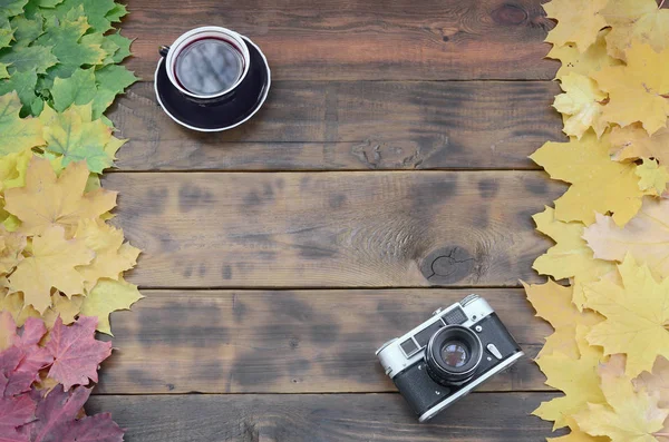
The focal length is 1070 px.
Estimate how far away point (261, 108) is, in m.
1.263
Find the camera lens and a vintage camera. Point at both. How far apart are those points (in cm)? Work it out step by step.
Camera lens: pixel (453, 354), depth: about 113.4 cm
Vintage camera: pixel (448, 355), depth: about 113.4 cm
Offset across the image: about 0.5 cm
Depth offset = 113.4 - 113.4 = 0.0 cm
Straight-line distance = sqrt(offset across the image^2 + depth offset^2) = sqrt(0.5^2 + 0.0^2) = 0.5 cm
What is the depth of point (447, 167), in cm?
124.9
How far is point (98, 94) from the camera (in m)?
1.258
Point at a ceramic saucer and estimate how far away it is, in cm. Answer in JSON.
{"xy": [223, 108], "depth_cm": 121.4}
